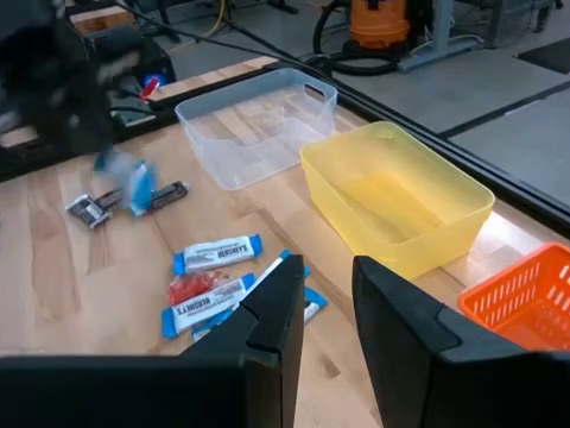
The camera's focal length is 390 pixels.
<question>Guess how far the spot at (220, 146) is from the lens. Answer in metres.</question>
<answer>0.460 m</answer>
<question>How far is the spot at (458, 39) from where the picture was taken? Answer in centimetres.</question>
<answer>279.4 cm</answer>
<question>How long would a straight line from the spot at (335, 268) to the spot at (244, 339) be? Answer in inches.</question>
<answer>13.0 in</answer>
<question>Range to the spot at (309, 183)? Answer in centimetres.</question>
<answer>45.1 cm</answer>
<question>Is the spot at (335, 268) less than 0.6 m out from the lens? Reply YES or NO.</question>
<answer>YES</answer>
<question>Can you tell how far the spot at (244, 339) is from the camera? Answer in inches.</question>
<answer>2.5 in</answer>
